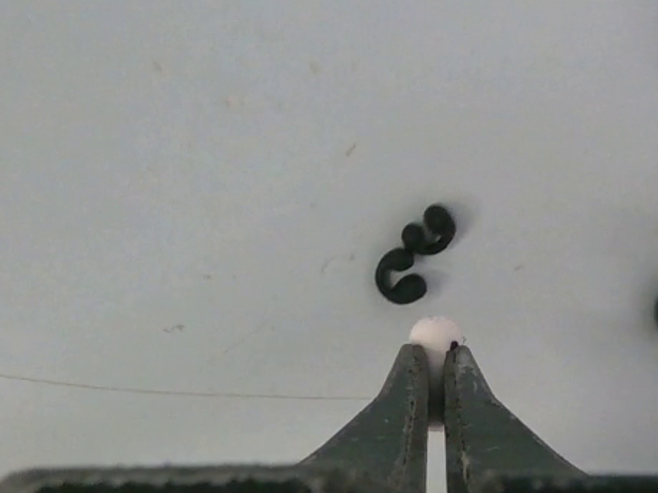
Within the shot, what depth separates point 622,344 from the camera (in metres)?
0.338

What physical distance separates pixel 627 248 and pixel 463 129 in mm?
122

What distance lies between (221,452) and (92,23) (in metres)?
0.189

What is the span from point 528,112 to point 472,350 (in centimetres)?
12.6

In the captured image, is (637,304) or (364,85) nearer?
(364,85)

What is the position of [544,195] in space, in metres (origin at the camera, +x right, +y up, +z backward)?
(0.113, 0.027, -0.312)

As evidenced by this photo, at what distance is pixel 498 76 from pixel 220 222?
0.148m

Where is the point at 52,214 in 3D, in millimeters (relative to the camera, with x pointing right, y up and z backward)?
(-107, 12, -267)

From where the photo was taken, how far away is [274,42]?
10.78 inches

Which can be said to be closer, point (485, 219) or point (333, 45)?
point (333, 45)

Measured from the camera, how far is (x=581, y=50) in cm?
30.4

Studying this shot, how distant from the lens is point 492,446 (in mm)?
82

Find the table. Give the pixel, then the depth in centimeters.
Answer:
(115, 156), 26.8 centimeters

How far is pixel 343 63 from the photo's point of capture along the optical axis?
281 millimetres

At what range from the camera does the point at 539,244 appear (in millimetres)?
316

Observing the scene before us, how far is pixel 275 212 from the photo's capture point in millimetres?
285

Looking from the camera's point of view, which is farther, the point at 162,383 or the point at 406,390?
the point at 162,383

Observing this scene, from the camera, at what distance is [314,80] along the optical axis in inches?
10.99
